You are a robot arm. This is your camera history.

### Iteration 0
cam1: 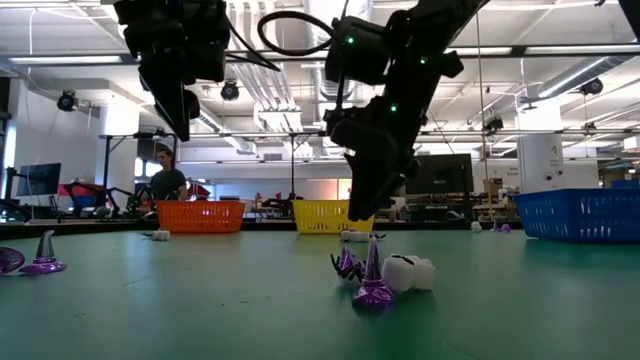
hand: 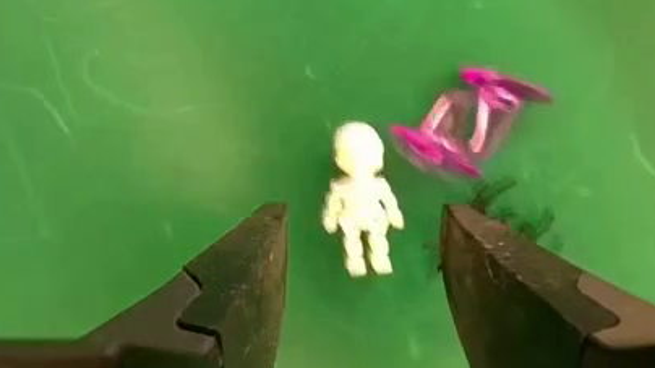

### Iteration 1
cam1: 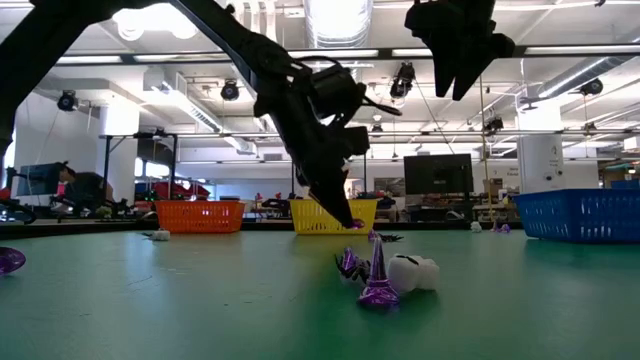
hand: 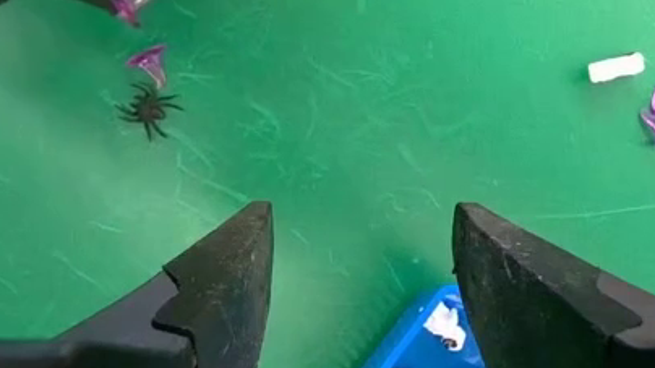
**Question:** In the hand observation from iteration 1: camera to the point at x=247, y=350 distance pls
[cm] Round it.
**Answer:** Approximately 9 centimeters.

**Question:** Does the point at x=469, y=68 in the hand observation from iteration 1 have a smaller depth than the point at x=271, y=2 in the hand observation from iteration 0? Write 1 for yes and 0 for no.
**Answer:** 0


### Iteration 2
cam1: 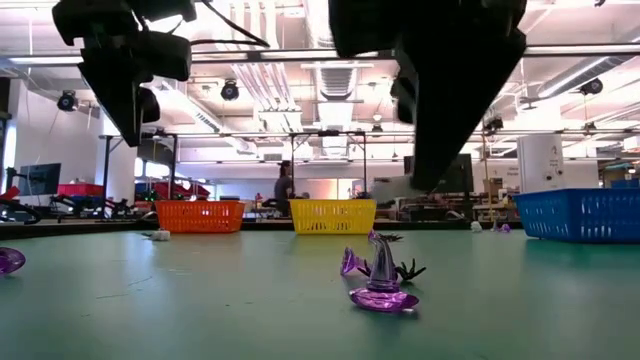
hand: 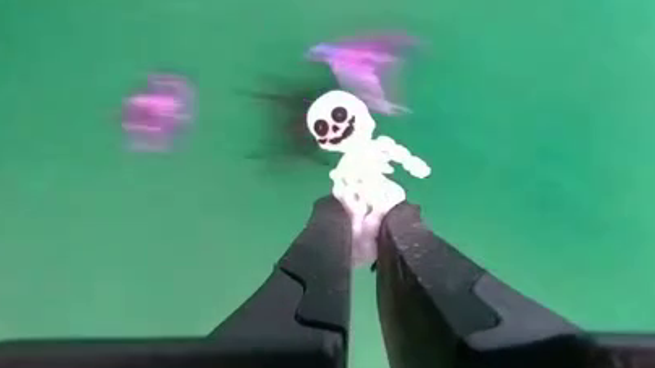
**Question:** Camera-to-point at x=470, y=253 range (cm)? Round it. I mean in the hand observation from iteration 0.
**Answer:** Approximately 9 centimeters.

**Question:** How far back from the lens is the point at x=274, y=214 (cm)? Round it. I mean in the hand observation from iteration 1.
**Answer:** Approximately 30 centimeters.

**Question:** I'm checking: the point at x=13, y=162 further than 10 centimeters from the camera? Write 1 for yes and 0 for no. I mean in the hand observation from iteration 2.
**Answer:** 1

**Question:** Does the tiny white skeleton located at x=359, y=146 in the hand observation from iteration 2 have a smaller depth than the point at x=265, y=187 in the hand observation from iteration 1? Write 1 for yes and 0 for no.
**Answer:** 1

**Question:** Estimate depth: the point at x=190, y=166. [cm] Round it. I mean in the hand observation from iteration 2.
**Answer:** Approximately 16 centimeters.

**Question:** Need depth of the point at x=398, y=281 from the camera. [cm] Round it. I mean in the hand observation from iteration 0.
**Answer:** Approximately 14 centimeters.

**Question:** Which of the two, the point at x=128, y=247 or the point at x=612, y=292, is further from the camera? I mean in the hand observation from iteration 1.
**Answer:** The point at x=128, y=247.

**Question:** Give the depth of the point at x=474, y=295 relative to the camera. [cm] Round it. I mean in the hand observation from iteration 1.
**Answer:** Approximately 10 centimeters.

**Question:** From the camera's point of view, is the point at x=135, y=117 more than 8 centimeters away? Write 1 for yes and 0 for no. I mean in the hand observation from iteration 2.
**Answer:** 1

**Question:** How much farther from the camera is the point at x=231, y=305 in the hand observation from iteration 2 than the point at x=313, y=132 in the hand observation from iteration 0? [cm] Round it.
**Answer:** 3 centimeters.

